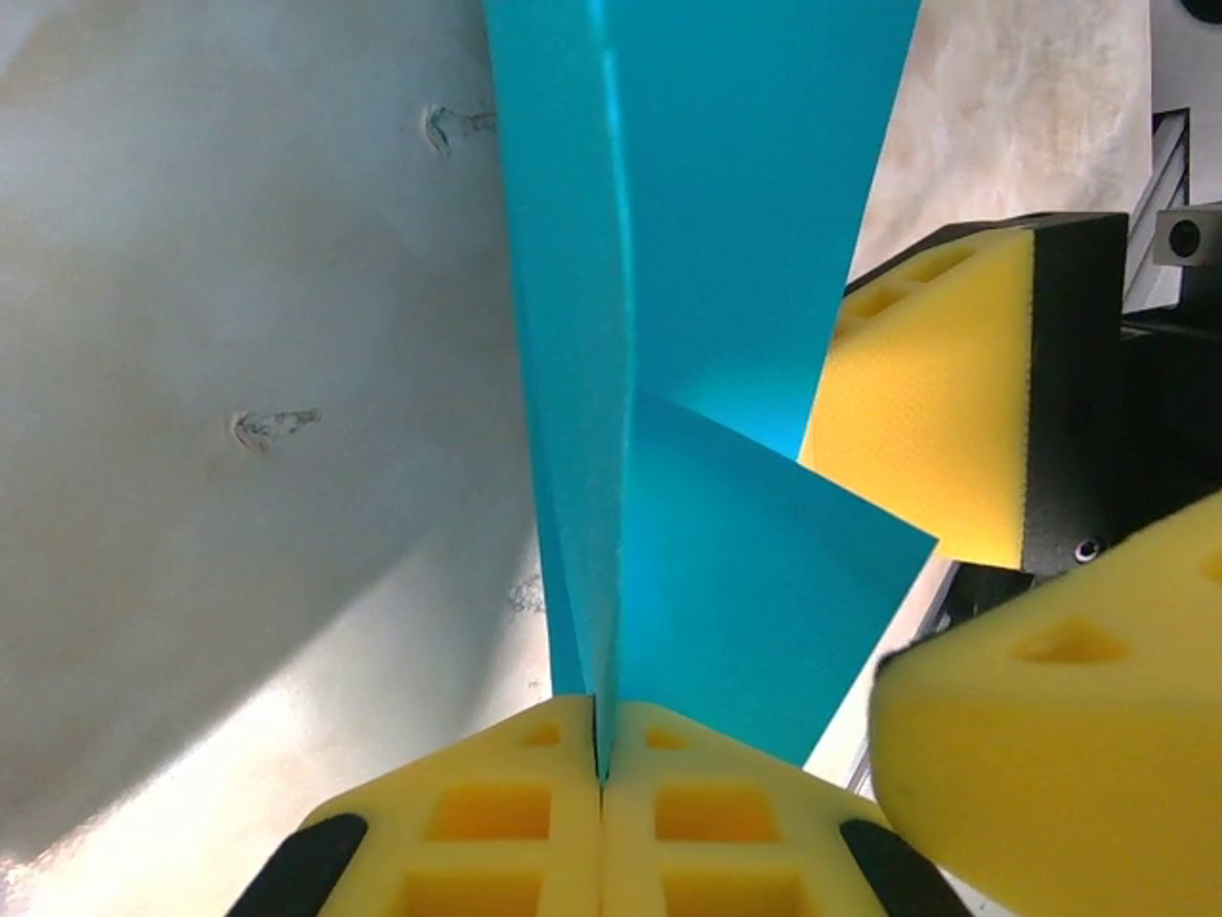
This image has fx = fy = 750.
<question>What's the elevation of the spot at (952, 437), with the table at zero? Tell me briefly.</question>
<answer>It's 2.2 inches up.</answer>
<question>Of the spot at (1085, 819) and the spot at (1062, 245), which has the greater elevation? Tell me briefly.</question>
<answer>The spot at (1085, 819) is higher.</answer>
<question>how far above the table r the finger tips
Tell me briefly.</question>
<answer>The drop is 1.6 inches.</answer>
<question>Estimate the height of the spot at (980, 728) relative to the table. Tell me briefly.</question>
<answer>Its height is 3.4 inches.</answer>
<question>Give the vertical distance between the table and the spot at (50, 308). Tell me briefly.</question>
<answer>Its height is 0.0 inches.</answer>
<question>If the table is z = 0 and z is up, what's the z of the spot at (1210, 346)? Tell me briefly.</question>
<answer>It's 3.3 inches up.</answer>
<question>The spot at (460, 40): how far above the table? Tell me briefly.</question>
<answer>Its height is 0.0 inches.</answer>
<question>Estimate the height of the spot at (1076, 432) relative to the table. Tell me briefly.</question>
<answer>Its height is 2.7 inches.</answer>
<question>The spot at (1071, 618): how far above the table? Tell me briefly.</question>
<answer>It's 3.5 inches up.</answer>
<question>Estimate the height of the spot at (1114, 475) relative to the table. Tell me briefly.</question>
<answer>Its height is 2.9 inches.</answer>
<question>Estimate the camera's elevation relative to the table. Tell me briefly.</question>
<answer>It's 4.0 inches up.</answer>
